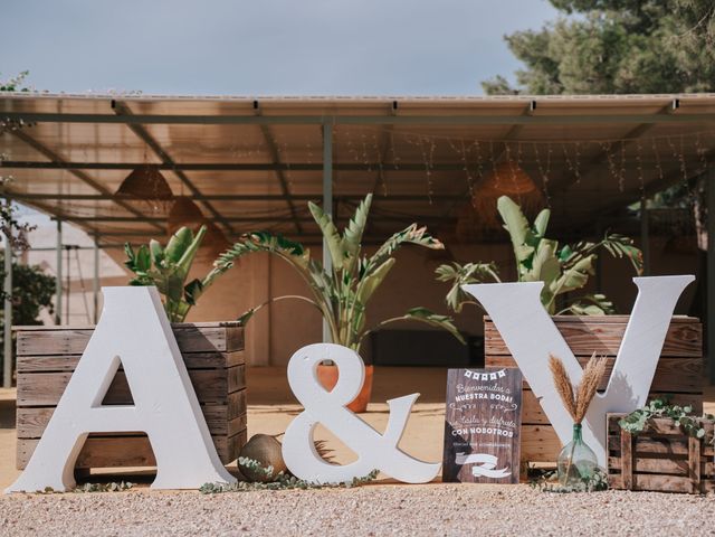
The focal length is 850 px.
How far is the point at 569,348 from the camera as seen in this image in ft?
15.5

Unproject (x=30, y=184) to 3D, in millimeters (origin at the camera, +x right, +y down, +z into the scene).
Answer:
(-4667, -1205, 12172)

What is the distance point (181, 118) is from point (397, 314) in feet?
30.5

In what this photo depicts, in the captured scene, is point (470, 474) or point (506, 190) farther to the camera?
point (506, 190)

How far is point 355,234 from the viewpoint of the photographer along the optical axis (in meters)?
7.64

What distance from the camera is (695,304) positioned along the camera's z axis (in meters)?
15.8

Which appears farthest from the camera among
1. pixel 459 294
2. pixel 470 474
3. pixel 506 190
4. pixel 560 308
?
pixel 560 308

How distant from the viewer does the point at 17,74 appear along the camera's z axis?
821 cm

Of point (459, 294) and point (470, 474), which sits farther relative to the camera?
point (459, 294)

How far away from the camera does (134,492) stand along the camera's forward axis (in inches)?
178

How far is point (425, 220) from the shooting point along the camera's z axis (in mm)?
15977

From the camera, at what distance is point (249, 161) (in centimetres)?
1078

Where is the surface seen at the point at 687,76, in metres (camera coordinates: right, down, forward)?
(6.11, -3.54, 15.77)

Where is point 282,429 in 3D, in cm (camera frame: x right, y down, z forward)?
(-60, 128, 683)

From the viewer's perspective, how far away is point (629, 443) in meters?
4.35

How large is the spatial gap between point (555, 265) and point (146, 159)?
19.5 ft

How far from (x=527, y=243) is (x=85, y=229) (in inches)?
499

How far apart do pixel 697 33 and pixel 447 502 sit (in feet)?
35.3

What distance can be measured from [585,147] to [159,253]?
5.59 m

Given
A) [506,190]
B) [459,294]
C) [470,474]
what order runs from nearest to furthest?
[470,474]
[459,294]
[506,190]

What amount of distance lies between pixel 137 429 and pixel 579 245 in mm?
4366

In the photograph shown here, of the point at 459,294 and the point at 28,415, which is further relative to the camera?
the point at 459,294

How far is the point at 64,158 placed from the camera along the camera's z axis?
1045 centimetres
